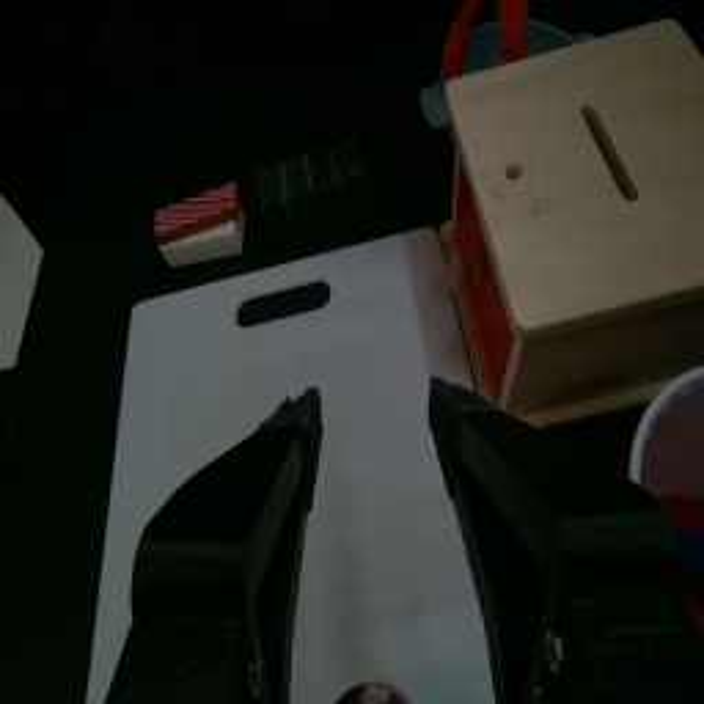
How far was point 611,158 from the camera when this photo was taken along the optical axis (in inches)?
10.40

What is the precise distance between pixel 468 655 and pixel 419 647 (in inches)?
1.10

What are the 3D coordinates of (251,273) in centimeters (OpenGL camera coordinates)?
(-8.7, 5.3, -38.5)

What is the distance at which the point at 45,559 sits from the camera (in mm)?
305

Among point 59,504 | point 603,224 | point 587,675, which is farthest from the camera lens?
point 59,504

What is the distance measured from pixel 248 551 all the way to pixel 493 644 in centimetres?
6.6

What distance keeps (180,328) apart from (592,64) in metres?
0.350

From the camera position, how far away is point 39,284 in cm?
42.1

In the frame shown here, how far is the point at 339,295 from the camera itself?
361 millimetres

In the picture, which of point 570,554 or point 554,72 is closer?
point 570,554

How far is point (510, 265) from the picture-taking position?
0.241m

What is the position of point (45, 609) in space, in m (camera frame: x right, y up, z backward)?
(-0.207, -0.131, -0.290)

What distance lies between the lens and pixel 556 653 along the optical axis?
0.073 meters

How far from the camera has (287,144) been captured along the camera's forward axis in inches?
17.71

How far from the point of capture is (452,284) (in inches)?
12.37

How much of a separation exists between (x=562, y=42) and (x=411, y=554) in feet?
1.189

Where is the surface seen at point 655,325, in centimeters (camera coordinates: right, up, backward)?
(17.4, 1.1, -24.2)

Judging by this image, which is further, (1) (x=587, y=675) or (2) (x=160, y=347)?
(2) (x=160, y=347)

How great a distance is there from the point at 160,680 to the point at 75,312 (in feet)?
1.345

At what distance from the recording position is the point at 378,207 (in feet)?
1.296

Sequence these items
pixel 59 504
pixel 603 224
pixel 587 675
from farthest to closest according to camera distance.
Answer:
pixel 59 504, pixel 603 224, pixel 587 675

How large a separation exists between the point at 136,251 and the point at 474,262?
0.320m

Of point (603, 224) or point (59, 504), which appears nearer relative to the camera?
point (603, 224)
